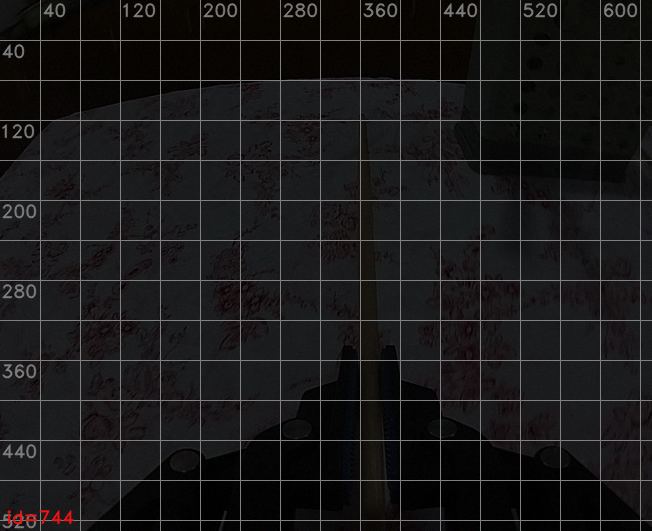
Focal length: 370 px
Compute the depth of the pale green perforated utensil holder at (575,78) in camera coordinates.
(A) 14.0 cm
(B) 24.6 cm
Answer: A
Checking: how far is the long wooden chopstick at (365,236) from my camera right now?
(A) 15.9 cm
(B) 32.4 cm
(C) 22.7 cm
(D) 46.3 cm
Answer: A
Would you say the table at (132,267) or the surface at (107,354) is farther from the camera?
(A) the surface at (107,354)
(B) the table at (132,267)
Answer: B
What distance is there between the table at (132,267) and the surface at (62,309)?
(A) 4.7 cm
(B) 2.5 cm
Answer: A
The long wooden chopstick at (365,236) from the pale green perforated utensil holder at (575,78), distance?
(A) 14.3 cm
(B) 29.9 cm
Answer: A
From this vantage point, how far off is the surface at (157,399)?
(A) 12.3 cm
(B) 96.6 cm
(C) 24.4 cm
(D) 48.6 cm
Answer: A
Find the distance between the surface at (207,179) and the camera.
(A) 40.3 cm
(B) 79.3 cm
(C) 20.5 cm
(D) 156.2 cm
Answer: C
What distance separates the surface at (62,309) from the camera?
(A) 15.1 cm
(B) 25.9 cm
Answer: A
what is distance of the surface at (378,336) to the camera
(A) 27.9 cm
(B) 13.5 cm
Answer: B
